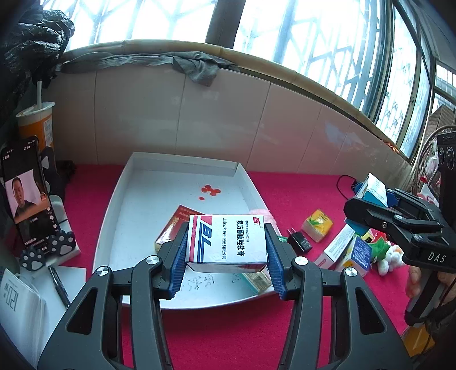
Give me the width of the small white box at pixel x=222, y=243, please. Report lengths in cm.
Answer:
approx. 4.7 cm
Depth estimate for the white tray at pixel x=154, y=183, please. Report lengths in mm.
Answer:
approx. 341 mm
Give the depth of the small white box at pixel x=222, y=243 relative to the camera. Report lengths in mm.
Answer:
approx. 99 mm
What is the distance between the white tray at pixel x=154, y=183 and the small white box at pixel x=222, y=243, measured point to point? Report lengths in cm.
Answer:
approx. 28.5 cm
